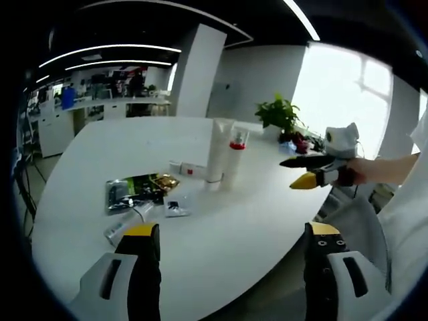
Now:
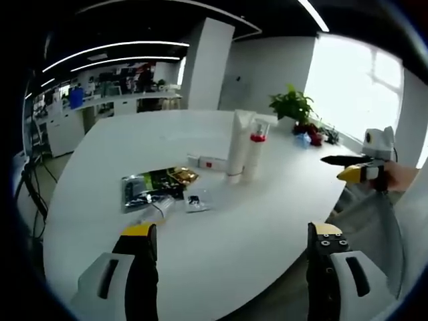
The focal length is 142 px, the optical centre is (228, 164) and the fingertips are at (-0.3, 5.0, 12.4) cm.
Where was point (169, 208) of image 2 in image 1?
[149, 213]
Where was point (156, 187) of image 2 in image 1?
[138, 192]
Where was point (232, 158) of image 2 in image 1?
[211, 165]
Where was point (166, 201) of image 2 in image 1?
[146, 206]
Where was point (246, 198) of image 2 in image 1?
[225, 205]
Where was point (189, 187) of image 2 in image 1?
[170, 193]
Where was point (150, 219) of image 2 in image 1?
[130, 223]
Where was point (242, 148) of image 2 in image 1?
[221, 155]
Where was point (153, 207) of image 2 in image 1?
[134, 211]
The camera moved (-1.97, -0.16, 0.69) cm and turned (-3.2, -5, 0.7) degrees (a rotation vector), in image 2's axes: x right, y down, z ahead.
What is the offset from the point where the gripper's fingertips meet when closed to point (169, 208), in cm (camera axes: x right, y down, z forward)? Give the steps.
In image 1: (149, 213)
Lens distortion: too large to triangulate
Depth by eye ≈ 24.4 cm
Right of the camera ≈ -11.1 cm
Down from the camera ≈ 8.4 cm
Offset = (right, down, depth) − fingertips = (-11.1, 8.4, 24.4) − (-0.3, 5.0, 12.4) = (-10.8, 3.4, 12.0) cm
Between the fingers? no
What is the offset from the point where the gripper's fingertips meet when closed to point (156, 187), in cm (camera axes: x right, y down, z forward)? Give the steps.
In image 1: (138, 192)
Lens distortion: too large to triangulate
Depth by eye ≈ 29.5 cm
Right of the camera ≈ -16.5 cm
Down from the camera ≈ 5.3 cm
Offset = (right, down, depth) − fingertips = (-16.5, 5.3, 29.5) − (-0.3, 5.0, 12.4) = (-16.2, 0.3, 17.1) cm
Between the fingers? no
